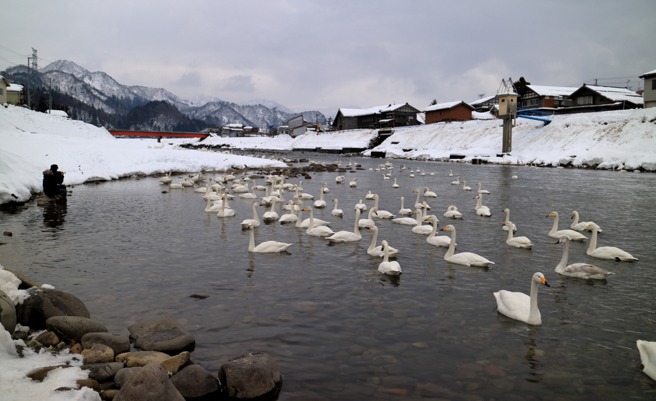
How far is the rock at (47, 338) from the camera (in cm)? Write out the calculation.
Edge pixels: (35, 339), (59, 339)
Actual size: about 35.2 cm
Size in pixels = 59 - 35 = 24 px
Focal length: about 420 px
Depth = focal length * actual size / size in pixels = 420 * 35.2 / 24 = 616.0 cm
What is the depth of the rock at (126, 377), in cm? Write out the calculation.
Edge pixels: (118, 388), (141, 367)
Actual size: about 39.9 cm
Size in pixels = sqrt((141 - 118)^2 + (388 - 367)^2) = 31 px
Depth = focal length * actual size / size in pixels = 420 * 39.9 / 31 = 540.6 cm
